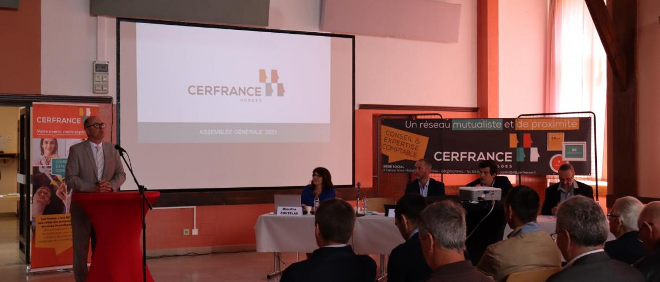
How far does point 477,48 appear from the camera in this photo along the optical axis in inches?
365

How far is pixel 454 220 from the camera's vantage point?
86.0 inches

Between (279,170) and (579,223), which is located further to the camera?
(279,170)

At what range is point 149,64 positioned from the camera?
721cm

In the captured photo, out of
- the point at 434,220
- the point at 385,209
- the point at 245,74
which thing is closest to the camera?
the point at 434,220

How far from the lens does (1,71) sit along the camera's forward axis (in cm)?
667

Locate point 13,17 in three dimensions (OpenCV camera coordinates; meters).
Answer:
(-3.55, -1.38, 6.73)

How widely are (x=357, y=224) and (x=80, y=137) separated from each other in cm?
348

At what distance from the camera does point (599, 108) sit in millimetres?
9164

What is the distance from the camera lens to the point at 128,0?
23.1 ft

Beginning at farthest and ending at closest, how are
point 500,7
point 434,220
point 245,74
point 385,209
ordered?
point 500,7 > point 245,74 > point 385,209 > point 434,220

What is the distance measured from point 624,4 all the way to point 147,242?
6.81 metres

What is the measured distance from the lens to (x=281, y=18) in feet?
26.1

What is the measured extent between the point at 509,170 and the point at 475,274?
19.5 ft

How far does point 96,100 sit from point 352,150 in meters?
3.37

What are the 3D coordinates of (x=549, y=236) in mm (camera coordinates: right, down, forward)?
(1120, 488, 3061)

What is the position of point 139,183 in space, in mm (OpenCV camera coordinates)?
(-2267, 501, 7148)

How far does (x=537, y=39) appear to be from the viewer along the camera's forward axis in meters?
9.94

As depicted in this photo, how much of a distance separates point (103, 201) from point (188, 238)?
146 inches

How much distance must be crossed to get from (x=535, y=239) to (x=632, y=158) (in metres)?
5.69

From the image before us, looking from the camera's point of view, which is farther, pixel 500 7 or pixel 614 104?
pixel 500 7

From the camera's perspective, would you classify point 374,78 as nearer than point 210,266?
No

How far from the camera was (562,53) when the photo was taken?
966 cm
